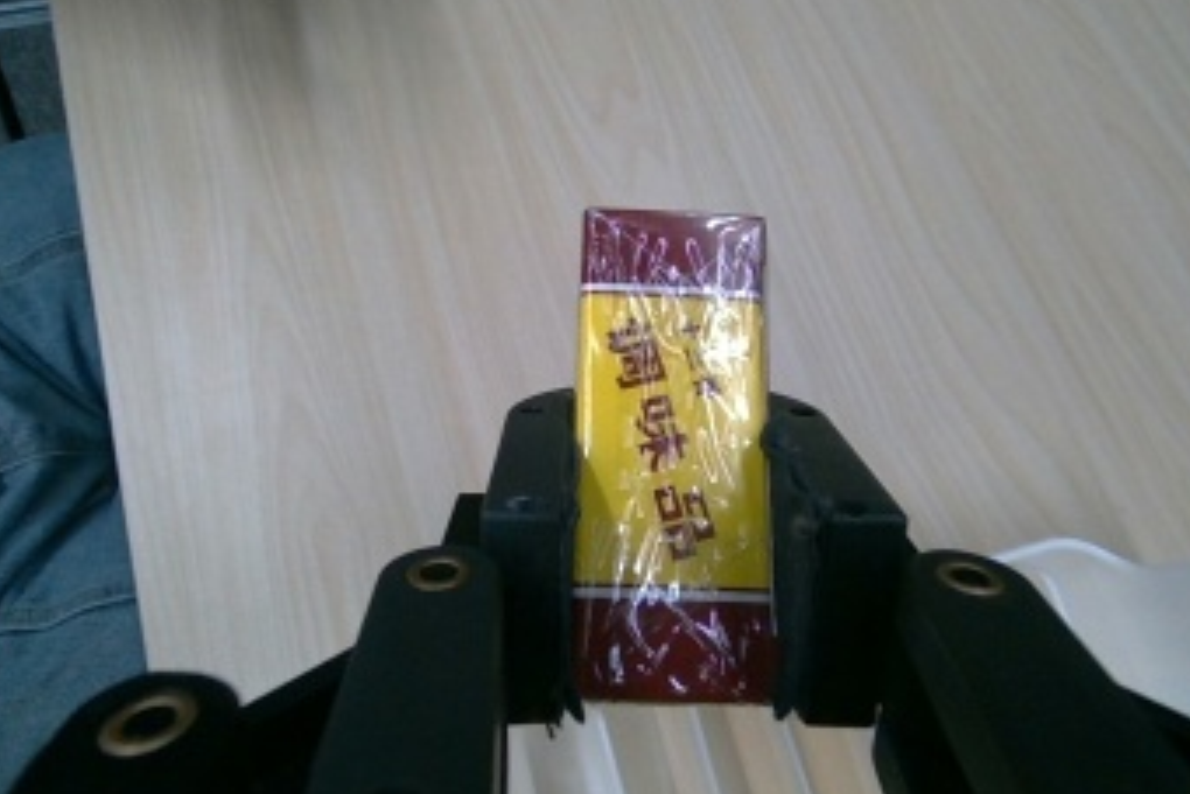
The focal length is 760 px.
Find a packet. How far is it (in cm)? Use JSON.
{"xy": [673, 627], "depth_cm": 8.8}
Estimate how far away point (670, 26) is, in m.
0.387
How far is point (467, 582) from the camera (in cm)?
7.0
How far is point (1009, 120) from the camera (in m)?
0.381
